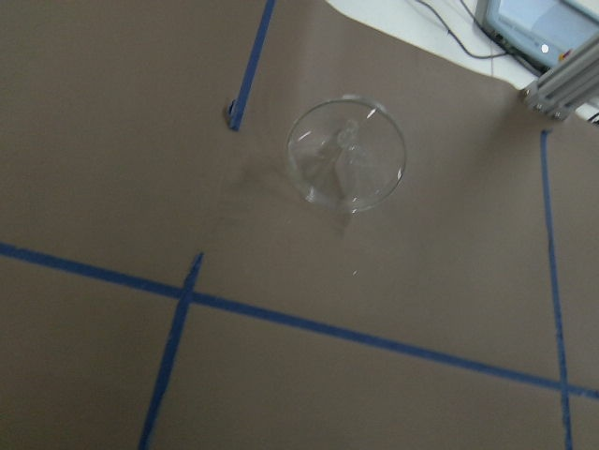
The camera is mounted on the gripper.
1. delta depth the spot at (333, 146) vs the spot at (241, 255)? Report lengths in mm. Format: JSON
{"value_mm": 75}
2. Would the spot at (23, 340) be more than 170 mm from the camera in this shot? Format: JSON
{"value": true}
3. What's the z-distance of the spot at (343, 391) from the camera? Report lengths in mm. Format: JSON
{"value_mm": 380}
4. Can you tell if the spot at (353, 28) is more than 290 mm away from the camera? Format: JSON
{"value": true}
5. What's the 3D distance the spot at (353, 28) to the spot at (378, 309)? Report lengths in mm. Format: JSON
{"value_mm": 349}
6. What distance is the spot at (365, 389) from the camera at? Report lengths in mm. Format: JSON
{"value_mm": 387}
7. Depth estimate for the spot at (378, 309), please. Report lengths in mm. Format: JSON
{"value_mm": 418}
